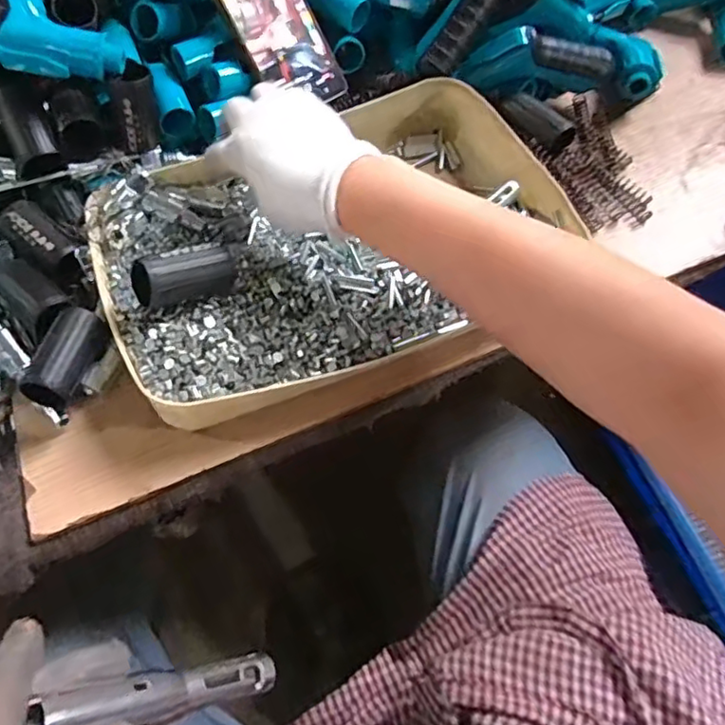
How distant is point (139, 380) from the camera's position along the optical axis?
37.4cm

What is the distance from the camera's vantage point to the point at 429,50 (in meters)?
0.511

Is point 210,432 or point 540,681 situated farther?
point 540,681

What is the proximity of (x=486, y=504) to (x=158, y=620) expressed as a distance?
551mm

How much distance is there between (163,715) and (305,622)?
24.87 inches

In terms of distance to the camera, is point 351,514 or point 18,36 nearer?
point 18,36

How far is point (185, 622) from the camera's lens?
88.0cm

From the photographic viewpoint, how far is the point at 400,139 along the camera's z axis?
540mm

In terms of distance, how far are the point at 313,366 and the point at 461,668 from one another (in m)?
0.250

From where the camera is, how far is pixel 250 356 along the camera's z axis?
15.55 inches

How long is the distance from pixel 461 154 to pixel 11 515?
44.6cm

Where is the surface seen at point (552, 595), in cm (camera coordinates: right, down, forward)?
(13.9, 17.1, 49.6)

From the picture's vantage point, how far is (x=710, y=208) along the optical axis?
52.3 centimetres

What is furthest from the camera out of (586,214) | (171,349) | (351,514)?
(351,514)

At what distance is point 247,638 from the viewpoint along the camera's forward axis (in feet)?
2.876

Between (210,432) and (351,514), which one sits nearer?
(210,432)

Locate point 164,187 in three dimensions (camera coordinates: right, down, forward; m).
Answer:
(-0.161, -0.142, 0.471)

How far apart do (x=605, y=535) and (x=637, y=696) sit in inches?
5.10

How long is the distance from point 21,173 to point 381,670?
47.9cm

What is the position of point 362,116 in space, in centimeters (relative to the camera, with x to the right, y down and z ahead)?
(-0.1, -22.3, 53.7)

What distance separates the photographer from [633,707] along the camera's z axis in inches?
17.91

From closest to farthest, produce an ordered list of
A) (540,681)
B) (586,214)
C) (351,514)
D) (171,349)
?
(171,349)
(540,681)
(586,214)
(351,514)

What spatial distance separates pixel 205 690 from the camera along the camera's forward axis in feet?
0.977
